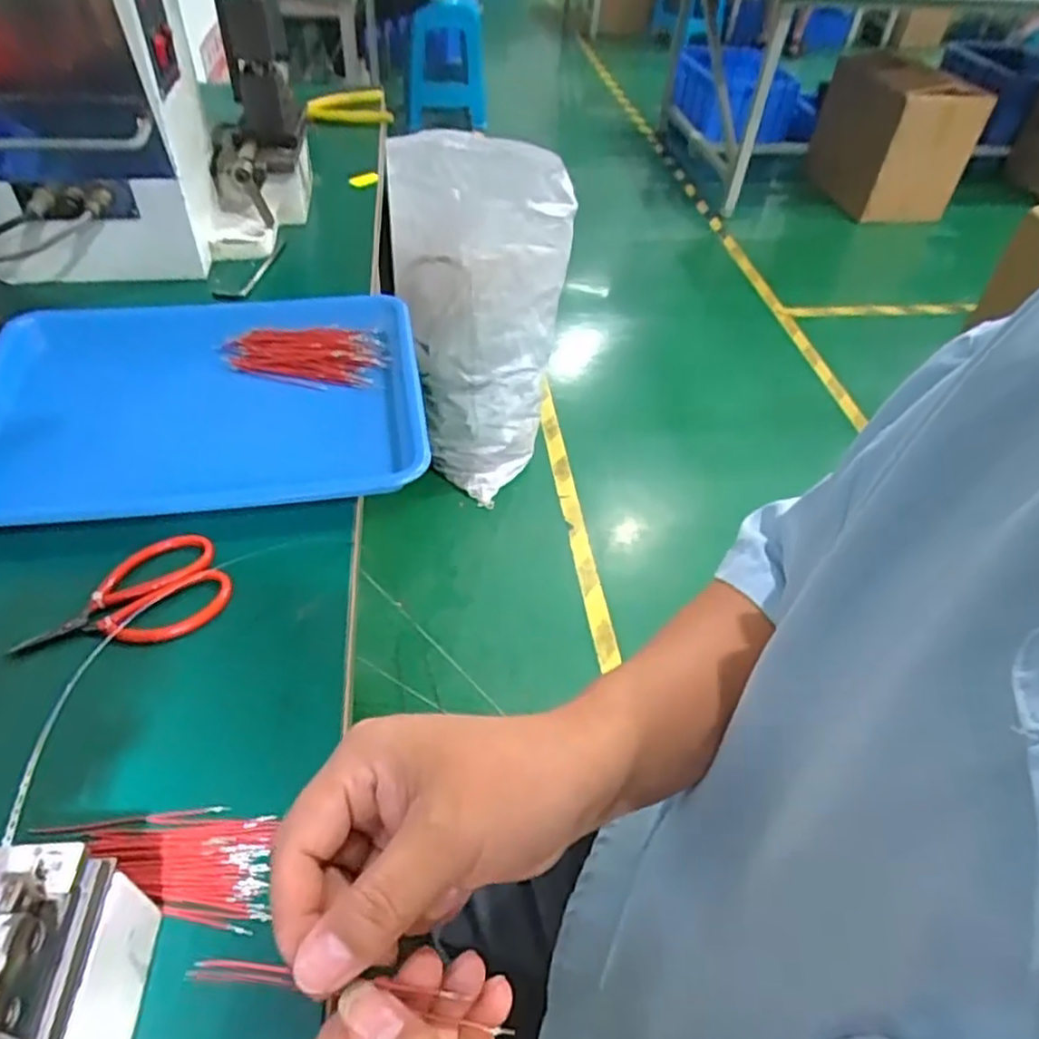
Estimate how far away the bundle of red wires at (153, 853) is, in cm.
32.6
